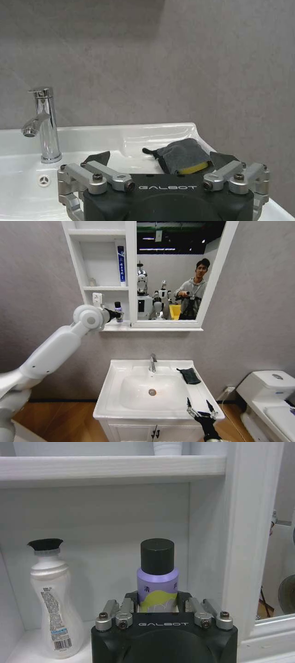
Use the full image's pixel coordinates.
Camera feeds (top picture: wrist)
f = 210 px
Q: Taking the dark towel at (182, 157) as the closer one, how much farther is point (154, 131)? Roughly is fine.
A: 6 inches
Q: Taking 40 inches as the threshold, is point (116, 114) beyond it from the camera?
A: No
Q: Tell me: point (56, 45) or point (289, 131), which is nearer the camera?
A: Point (56, 45)
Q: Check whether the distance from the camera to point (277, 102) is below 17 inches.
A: No
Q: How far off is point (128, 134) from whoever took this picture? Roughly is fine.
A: 24 inches
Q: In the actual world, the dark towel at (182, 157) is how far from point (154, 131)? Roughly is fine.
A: 7 inches
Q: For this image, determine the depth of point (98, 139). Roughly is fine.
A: 23 inches
